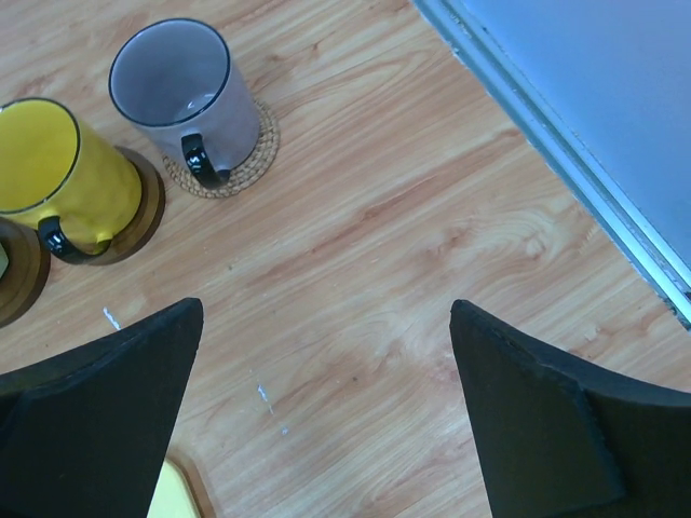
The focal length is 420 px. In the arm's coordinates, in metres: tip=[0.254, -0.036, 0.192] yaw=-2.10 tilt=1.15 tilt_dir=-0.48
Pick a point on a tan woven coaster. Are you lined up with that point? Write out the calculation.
Tan woven coaster: at (260, 161)
Spot straight below the gripper: (358, 347)
Offset right in the image ~ -0.082 m
Offset up in the image ~ 0.158 m
Image right, in the arm's axes = (cos(yaw), sin(yaw)) = (cos(-2.10), sin(-2.10)) = (-0.505, -0.863)
Image up, in the arm's axes = (-sin(yaw), cos(yaw)) = (0.863, -0.505)
Move = offset right * image right + offset up * image up = -0.082 * (-0.505, -0.863) + 0.158 * (0.863, -0.505) = (0.178, -0.009) m
Target = tip + move = (0.254, -0.036) + (0.178, -0.009) = (0.432, -0.045) m
Length of the move = sqrt(0.178**2 + (-0.009)**2) = 0.178 m
Lined up (within 0.02 m)? 0.178 >= 0.02, so no
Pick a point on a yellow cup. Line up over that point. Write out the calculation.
Yellow cup: at (70, 188)
Spot straight below the gripper: (358, 347)
Offset right in the image ~ -0.187 m
Offset up in the image ~ 0.100 m
Image right, in the arm's axes = (cos(yaw), sin(yaw)) = (cos(-2.10), sin(-2.10)) = (-0.505, -0.863)
Image up, in the arm's axes = (-sin(yaw), cos(yaw)) = (0.863, -0.505)
Move = offset right * image right + offset up * image up = -0.187 * (-0.505, -0.863) + 0.100 * (0.863, -0.505) = (0.181, 0.111) m
Target = tip + move = (0.254, -0.036) + (0.181, 0.111) = (0.435, 0.075) m
Length of the move = sqrt(0.181**2 + 0.111**2) = 0.212 m
Already lined up (within 0.02 m)? 0.212 >= 0.02, so no
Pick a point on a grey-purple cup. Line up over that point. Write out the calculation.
Grey-purple cup: at (176, 81)
Spot straight below the gripper: (358, 347)
Offset right in the image ~ -0.142 m
Offset up in the image ~ 0.209 m
Image right, in the arm's axes = (cos(yaw), sin(yaw)) = (cos(-2.10), sin(-2.10)) = (-0.505, -0.863)
Image up, in the arm's axes = (-sin(yaw), cos(yaw)) = (0.863, -0.505)
Move = offset right * image right + offset up * image up = -0.142 * (-0.505, -0.863) + 0.209 * (0.863, -0.505) = (0.252, 0.017) m
Target = tip + move = (0.254, -0.036) + (0.252, 0.017) = (0.506, -0.019) m
Length of the move = sqrt(0.252**2 + 0.017**2) = 0.253 m
Already lined up (within 0.02 m)? 0.253 >= 0.02, so no
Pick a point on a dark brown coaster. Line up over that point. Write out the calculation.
Dark brown coaster: at (23, 281)
Spot straight below the gripper: (358, 347)
Offset right in the image ~ -0.282 m
Offset up in the image ~ 0.056 m
Image right, in the arm's axes = (cos(yaw), sin(yaw)) = (cos(-2.10), sin(-2.10)) = (-0.505, -0.863)
Image up, in the arm's axes = (-sin(yaw), cos(yaw)) = (0.863, -0.505)
Move = offset right * image right + offset up * image up = -0.282 * (-0.505, -0.863) + 0.056 * (0.863, -0.505) = (0.191, 0.215) m
Target = tip + move = (0.254, -0.036) + (0.191, 0.215) = (0.445, 0.179) m
Length of the move = sqrt(0.191**2 + 0.215**2) = 0.288 m
Already lined up (within 0.02 m)? 0.288 >= 0.02, so no
